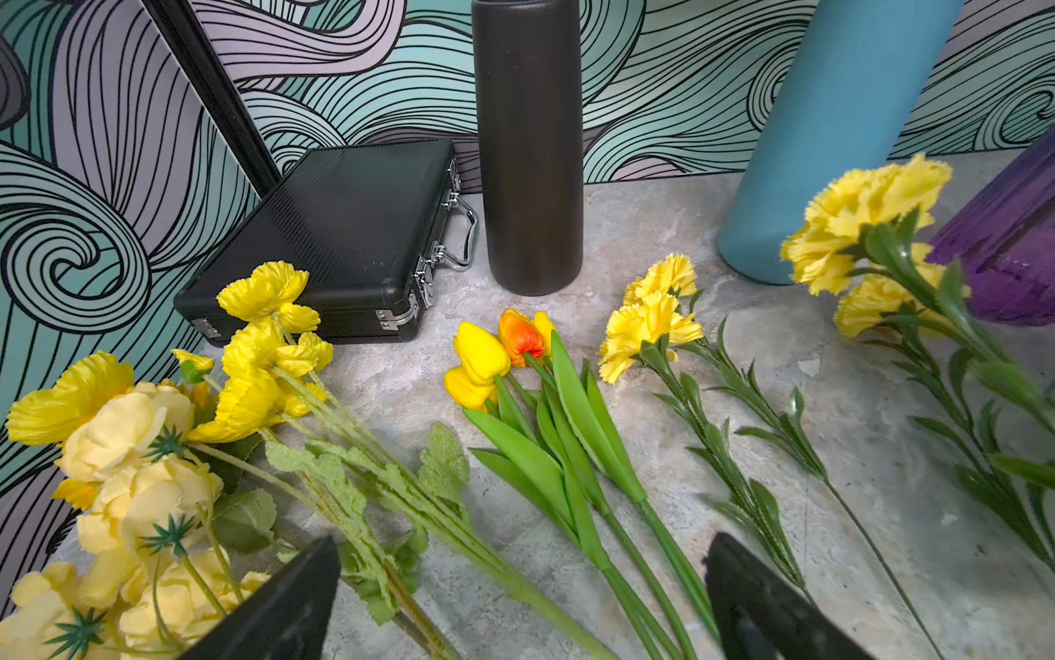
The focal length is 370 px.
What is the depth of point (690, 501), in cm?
24.5
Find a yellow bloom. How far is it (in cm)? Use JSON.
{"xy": [258, 296], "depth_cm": 28.0}
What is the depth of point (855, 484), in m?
0.243
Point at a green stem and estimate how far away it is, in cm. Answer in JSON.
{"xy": [606, 512], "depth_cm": 23.5}
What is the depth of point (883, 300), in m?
0.284
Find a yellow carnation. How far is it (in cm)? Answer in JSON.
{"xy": [650, 319], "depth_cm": 27.7}
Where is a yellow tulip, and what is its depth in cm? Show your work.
Location: (481, 351)
Endpoints: (464, 322), (494, 378)
Size in the image = √((494 - 464)² + (378 - 322)²) = 64 px
Physical size ≈ 4.4 cm
Distance from the camera = focal length × physical size / size in the image = 370 × 4.4 / 64 = 25.4 cm
